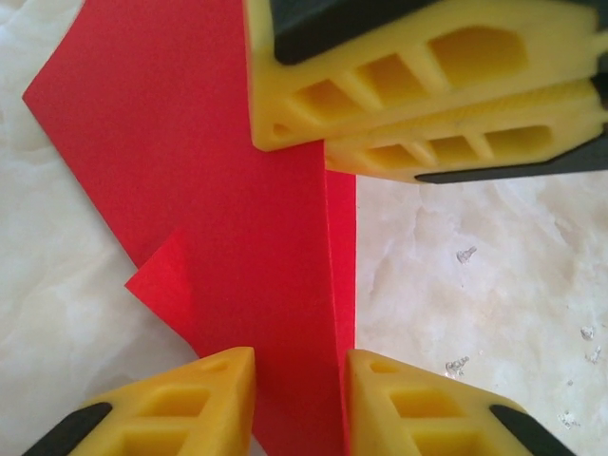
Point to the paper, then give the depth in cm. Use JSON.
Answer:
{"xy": [218, 190], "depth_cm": 10.1}

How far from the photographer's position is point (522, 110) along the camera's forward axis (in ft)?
0.147

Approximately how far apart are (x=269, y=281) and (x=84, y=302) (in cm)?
6.8

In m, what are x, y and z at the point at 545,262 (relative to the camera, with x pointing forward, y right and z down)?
(0.192, 0.129, 0.016)

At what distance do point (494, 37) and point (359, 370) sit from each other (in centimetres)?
6.4

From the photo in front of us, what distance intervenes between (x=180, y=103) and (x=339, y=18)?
8.3cm

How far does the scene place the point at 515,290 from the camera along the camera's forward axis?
0.178m

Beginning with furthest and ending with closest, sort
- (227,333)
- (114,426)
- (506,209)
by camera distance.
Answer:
(506,209) → (227,333) → (114,426)

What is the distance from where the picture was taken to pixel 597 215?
0.732 feet

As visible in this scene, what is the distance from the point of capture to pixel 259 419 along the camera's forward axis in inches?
4.24

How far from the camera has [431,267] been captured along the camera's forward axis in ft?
0.555

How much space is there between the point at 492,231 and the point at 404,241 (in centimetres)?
5.5

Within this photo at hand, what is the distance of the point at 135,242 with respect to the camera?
126mm

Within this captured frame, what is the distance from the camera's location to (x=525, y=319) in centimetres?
17.2

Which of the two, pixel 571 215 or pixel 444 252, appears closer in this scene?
pixel 444 252

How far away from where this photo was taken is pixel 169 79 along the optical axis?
108mm

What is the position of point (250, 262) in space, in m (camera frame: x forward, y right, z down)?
(0.099, -0.013, 0.008)

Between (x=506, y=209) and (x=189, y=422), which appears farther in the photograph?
(x=506, y=209)
